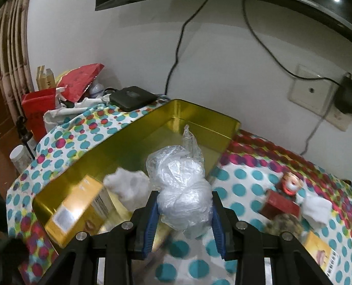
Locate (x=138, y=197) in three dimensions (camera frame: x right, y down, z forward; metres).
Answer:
(-0.042, 0.060, 0.164)

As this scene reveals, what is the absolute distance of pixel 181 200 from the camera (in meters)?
0.095

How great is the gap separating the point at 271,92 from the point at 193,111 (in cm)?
18.2

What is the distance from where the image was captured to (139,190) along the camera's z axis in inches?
6.61

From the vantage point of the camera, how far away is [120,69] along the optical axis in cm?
48.8

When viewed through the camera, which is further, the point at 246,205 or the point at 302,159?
the point at 302,159

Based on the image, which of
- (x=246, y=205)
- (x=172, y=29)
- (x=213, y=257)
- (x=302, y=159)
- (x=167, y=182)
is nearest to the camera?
(x=167, y=182)

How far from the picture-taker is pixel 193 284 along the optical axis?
120 millimetres

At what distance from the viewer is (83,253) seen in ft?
0.162

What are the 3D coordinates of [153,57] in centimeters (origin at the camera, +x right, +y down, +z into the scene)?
(-6.7, -24.4, 40.1)

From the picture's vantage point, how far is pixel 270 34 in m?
0.218

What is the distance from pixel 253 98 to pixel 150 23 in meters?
0.339

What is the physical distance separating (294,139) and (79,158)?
43.1 cm

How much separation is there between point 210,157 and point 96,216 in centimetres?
20.9

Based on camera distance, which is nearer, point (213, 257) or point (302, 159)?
point (213, 257)

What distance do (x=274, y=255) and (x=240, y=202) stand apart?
16.6 cm

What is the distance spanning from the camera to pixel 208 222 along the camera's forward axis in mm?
91

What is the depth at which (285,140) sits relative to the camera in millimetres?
314

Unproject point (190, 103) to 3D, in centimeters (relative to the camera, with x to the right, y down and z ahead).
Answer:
(3.1, -8.4, 33.0)

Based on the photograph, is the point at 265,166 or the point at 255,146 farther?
the point at 255,146

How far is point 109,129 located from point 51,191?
204mm

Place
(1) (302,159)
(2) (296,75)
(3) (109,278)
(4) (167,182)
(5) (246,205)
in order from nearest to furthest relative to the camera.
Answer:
(3) (109,278) < (4) (167,182) < (5) (246,205) < (2) (296,75) < (1) (302,159)

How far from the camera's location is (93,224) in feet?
0.474
